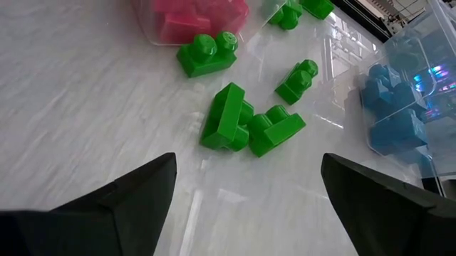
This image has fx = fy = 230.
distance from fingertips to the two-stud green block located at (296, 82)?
21.8cm.
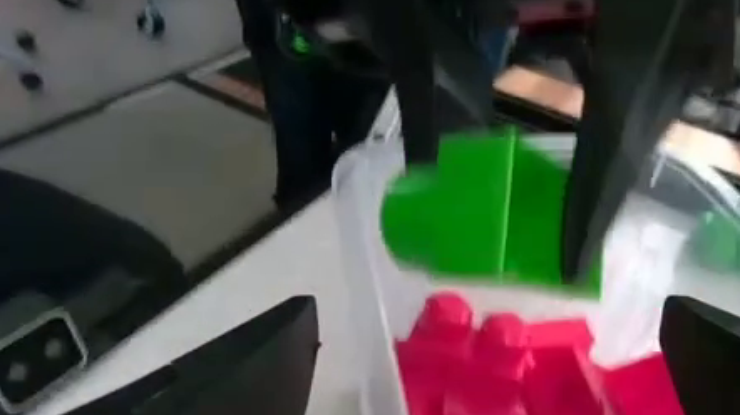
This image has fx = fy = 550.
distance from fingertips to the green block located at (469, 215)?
2.7cm.
